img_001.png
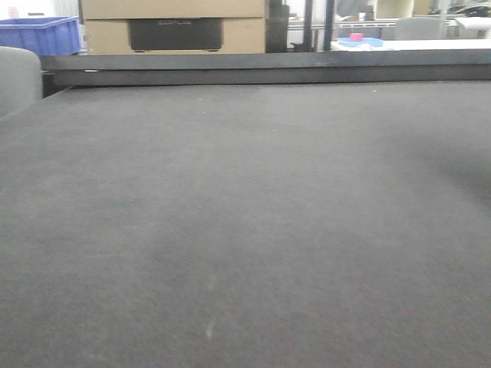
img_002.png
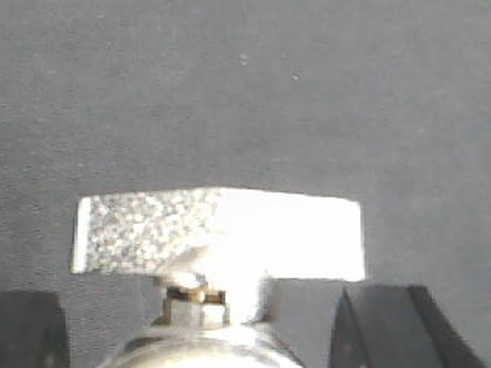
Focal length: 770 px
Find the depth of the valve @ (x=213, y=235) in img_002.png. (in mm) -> 119
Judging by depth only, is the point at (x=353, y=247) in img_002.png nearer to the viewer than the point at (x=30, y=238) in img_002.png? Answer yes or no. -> yes
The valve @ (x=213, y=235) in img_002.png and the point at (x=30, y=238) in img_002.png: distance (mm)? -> 347
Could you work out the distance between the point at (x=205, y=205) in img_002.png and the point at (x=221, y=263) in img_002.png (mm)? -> 10
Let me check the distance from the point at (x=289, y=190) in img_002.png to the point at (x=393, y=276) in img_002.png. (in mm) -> 78
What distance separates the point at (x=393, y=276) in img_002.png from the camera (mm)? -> 455
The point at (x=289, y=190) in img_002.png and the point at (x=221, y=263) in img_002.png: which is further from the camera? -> point at (x=289, y=190) in img_002.png
